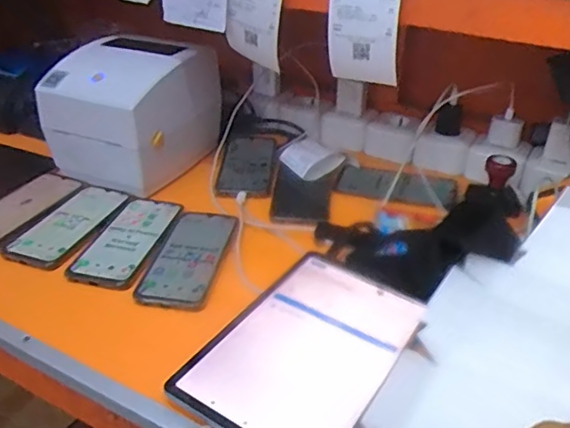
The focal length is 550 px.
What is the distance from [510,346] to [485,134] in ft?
1.23

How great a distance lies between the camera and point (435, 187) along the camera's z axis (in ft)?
2.59

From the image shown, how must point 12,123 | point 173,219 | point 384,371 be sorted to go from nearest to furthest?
1. point 384,371
2. point 173,219
3. point 12,123

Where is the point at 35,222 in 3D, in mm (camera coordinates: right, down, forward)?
(-308, 11, 678)

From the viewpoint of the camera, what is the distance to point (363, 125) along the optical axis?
868 mm

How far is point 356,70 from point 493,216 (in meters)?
0.23

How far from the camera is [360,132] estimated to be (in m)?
0.88

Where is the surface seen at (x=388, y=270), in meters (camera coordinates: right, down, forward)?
(0.118, 0.065, 0.631)

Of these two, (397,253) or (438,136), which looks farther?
(438,136)

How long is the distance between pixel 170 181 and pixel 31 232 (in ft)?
0.67

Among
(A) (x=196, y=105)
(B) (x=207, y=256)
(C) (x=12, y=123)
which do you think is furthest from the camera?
(C) (x=12, y=123)

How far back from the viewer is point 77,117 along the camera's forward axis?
2.418 ft

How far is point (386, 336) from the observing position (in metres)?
0.54

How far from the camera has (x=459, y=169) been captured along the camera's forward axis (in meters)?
0.83

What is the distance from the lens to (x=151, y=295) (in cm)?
58.3

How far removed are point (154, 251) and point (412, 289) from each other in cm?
30.1

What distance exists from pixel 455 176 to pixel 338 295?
0.34 meters

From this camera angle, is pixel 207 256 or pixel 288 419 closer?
pixel 288 419

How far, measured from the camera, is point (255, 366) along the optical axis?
1.672 ft

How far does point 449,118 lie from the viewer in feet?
2.70

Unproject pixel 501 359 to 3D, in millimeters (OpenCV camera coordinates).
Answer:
(208, 140, 527)

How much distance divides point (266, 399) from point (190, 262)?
209 mm

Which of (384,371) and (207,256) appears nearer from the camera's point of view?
(384,371)
